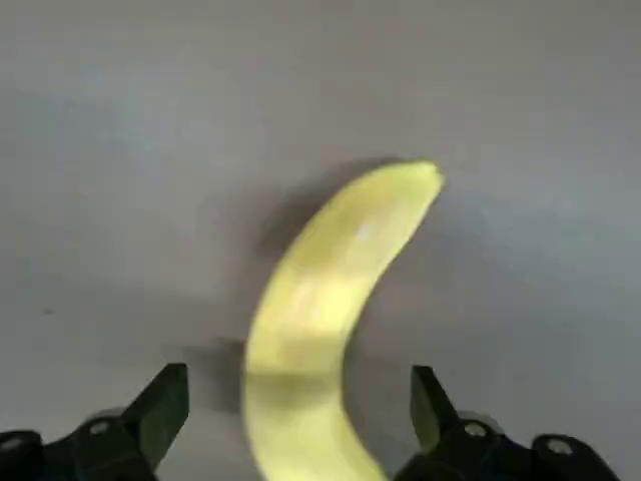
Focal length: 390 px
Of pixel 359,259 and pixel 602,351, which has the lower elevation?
pixel 602,351

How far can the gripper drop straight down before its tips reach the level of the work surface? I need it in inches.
1

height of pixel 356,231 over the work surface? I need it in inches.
1

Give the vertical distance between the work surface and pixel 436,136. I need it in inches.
0

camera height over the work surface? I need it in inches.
7

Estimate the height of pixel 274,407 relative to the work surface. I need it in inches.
1

